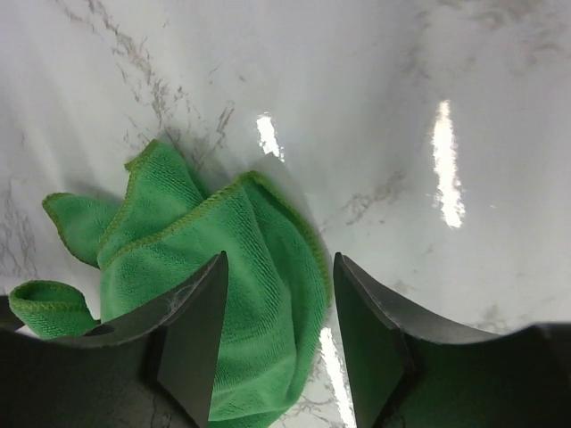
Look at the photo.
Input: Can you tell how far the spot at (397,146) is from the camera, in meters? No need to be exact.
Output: 0.16 meters
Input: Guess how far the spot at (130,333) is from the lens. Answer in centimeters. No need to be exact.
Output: 7 centimeters
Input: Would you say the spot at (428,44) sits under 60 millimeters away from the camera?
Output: no
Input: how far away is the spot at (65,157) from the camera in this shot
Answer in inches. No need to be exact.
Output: 9 inches
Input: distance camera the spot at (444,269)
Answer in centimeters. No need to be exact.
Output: 18 centimeters
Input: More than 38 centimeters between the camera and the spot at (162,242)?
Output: no
